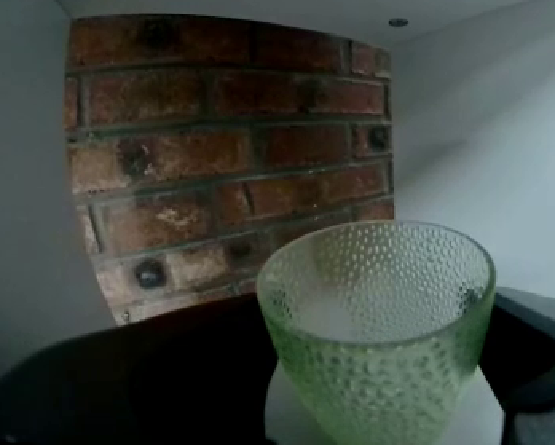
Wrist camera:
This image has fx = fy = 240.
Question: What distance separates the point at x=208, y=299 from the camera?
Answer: 28.5 centimeters from the camera.

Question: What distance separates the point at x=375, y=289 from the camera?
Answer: 10.9 centimeters from the camera.

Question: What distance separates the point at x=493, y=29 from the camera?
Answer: 8.0 centimeters from the camera.

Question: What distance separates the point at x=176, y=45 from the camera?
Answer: 20.3 centimeters from the camera.

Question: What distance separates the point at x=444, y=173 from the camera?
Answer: 15.7 centimeters from the camera.

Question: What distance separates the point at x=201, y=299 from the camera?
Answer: 28.3 centimeters from the camera.

